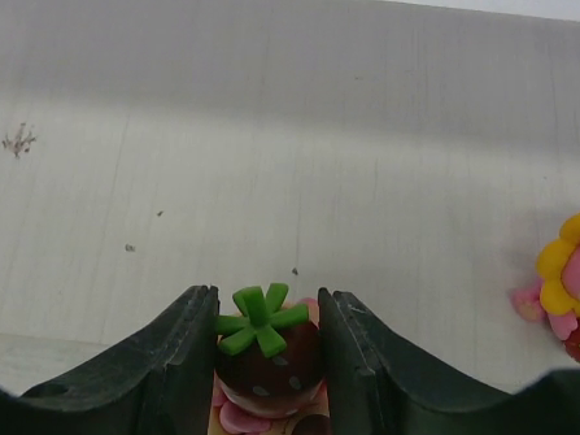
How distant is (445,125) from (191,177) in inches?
5.06

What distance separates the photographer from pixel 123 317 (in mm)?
214

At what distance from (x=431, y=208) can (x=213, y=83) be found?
0.123 meters

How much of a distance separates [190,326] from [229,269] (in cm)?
11.8

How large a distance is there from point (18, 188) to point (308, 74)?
15.1cm

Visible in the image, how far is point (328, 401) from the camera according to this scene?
0.450 ft

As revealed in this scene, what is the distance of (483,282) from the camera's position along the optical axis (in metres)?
0.230

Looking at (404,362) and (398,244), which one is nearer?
(404,362)

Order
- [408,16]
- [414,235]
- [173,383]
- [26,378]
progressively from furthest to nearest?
[408,16] > [414,235] > [26,378] > [173,383]

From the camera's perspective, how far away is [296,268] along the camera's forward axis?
22.7 centimetres

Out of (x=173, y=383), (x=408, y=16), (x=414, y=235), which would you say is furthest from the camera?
(x=408, y=16)

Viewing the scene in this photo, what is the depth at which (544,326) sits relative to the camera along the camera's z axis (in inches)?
8.85

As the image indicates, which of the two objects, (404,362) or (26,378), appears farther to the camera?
(26,378)

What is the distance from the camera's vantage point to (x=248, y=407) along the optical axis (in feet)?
0.446

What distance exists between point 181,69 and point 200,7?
1.62 inches

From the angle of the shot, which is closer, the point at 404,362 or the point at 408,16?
the point at 404,362

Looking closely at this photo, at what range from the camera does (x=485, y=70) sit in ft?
0.889

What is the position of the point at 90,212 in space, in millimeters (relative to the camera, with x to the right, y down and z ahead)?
(-91, -2, 229)

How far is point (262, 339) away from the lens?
0.436ft

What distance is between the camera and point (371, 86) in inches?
10.34

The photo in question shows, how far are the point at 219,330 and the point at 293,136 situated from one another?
0.440 feet

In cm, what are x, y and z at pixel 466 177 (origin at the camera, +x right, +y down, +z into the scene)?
(8.5, -1.9, 24.8)

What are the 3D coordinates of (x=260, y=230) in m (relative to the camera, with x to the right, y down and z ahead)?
(-0.014, 0.006, 0.232)
